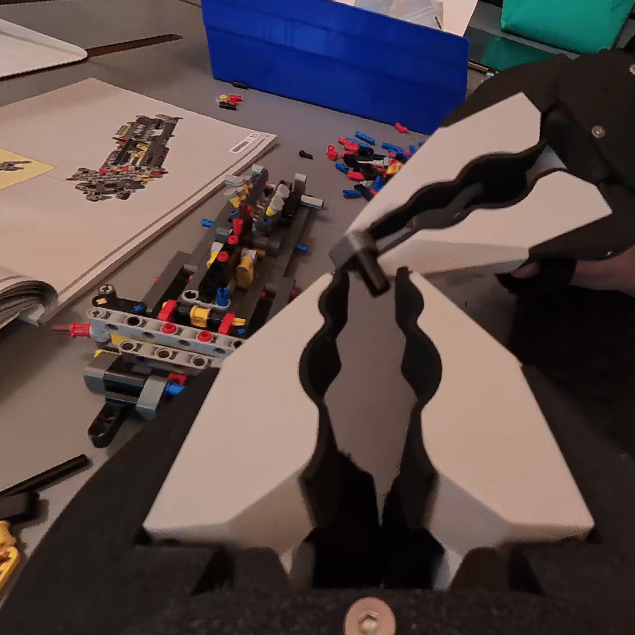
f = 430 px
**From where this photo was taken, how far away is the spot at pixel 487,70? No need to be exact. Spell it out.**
seventy-three centimetres

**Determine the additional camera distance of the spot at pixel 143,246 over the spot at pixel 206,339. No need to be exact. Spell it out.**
eight centimetres

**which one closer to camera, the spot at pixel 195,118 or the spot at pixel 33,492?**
the spot at pixel 33,492

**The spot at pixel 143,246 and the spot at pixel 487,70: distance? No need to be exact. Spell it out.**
seventy-two centimetres

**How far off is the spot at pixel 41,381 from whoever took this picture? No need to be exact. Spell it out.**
twenty-one centimetres

